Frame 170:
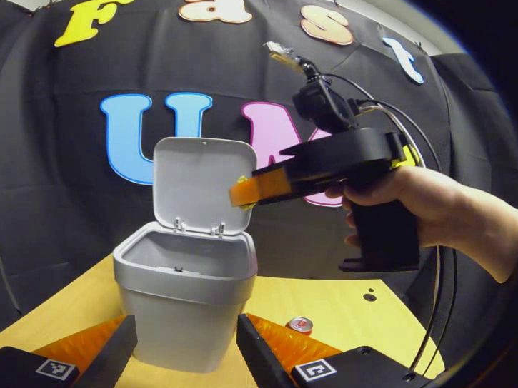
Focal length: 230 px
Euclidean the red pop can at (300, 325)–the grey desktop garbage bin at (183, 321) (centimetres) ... 28
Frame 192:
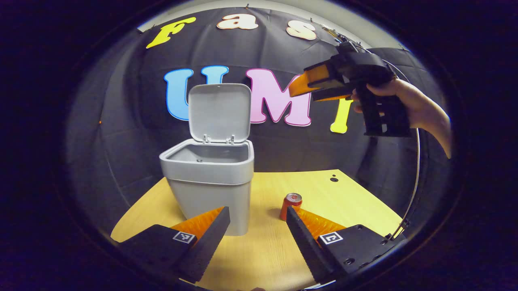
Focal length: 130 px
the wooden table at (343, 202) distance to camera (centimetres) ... 49
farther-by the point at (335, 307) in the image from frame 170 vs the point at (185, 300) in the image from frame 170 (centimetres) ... 41
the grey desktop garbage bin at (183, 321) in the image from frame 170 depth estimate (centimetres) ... 26
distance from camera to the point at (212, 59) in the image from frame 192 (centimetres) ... 43
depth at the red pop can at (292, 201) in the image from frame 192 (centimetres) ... 37
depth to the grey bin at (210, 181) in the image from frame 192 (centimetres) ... 21
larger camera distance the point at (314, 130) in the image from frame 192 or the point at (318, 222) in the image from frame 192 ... point at (314, 130) in the image from frame 192
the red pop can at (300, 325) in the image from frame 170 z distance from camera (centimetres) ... 41
